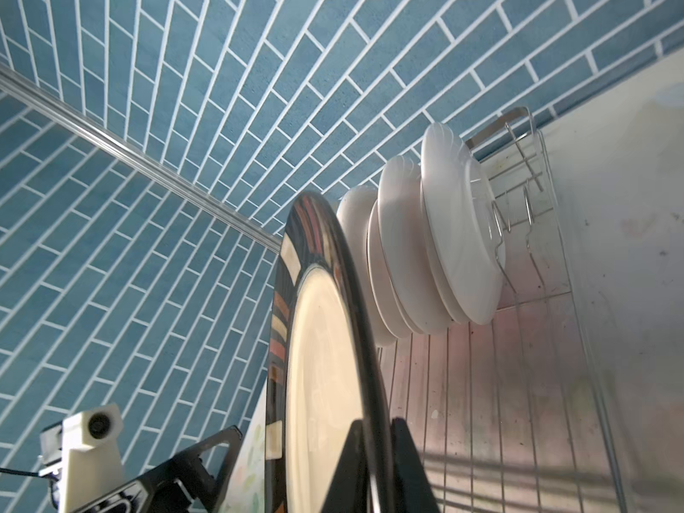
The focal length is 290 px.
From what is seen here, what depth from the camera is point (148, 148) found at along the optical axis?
0.81 m

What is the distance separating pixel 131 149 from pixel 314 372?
880 millimetres

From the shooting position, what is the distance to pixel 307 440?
17.5cm

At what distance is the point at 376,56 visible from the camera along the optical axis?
1.507ft

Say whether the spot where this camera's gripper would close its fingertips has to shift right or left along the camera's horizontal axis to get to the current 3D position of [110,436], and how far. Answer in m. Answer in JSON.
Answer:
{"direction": "left", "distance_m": 0.206}

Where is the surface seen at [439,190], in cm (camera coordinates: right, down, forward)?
(8.1, -5.0, 23.1)

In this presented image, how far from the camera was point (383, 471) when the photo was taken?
0.206 feet

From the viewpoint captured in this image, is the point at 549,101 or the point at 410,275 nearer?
the point at 410,275

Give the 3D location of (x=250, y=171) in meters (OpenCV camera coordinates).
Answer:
(-0.222, -0.196, 0.764)

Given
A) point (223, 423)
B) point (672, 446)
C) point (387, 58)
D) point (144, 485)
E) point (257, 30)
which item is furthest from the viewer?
point (223, 423)

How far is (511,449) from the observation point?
258 millimetres

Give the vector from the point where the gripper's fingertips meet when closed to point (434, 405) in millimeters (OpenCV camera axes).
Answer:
(108, 125, 259)

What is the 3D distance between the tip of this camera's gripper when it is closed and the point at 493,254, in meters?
0.23

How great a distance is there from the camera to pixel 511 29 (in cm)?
37.8

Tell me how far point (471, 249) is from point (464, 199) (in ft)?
0.14

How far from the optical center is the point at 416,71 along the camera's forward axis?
0.46 m

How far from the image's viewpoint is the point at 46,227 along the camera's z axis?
69.8 centimetres

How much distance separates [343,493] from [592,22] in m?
0.54

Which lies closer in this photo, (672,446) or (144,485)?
(672,446)

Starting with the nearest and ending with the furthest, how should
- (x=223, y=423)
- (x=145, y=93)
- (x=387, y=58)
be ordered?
(x=387, y=58), (x=145, y=93), (x=223, y=423)

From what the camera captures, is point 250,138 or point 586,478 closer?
point 586,478

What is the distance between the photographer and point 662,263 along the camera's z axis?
23.0 cm

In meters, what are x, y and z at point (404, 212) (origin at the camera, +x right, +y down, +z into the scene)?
(0.063, -0.039, 0.281)

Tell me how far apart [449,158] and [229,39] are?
46.3 cm

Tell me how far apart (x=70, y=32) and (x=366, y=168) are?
1.903ft

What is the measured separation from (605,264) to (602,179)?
11.1cm

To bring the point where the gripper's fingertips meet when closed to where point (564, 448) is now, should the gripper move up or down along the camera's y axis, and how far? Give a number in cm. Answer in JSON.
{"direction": "down", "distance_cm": 10.4}
